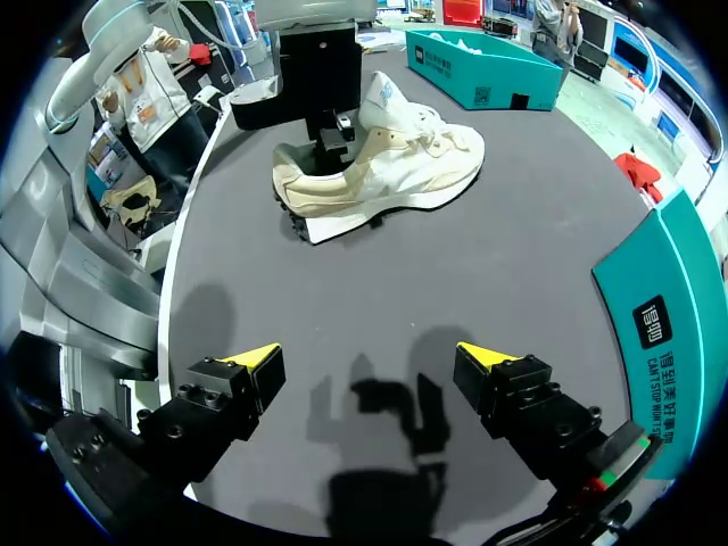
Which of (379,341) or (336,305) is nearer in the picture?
(379,341)

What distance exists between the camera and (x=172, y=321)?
0.278m

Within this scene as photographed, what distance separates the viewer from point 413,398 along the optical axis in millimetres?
201

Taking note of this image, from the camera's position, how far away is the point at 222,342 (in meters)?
0.252

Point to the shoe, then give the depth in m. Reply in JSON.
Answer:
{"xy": [398, 159], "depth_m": 0.237}

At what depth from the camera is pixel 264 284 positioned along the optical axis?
28.2 centimetres

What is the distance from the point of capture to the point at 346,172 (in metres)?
0.230

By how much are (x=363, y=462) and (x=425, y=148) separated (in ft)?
1.119

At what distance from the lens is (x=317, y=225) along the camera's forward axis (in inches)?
10.92

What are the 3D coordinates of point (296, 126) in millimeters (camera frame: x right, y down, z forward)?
(-155, -300, 457)

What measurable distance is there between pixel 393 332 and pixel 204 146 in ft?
4.480

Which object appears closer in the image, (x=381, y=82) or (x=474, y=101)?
(x=381, y=82)

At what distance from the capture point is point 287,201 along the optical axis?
9.84 inches

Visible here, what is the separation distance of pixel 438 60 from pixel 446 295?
55.3 cm

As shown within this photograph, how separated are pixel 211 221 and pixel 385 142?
327 millimetres

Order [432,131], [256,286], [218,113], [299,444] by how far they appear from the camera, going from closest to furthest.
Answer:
[299,444] < [432,131] < [256,286] < [218,113]

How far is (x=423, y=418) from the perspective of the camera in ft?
0.624

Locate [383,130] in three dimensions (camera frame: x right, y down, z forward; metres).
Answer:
(0.017, -0.132, 0.215)
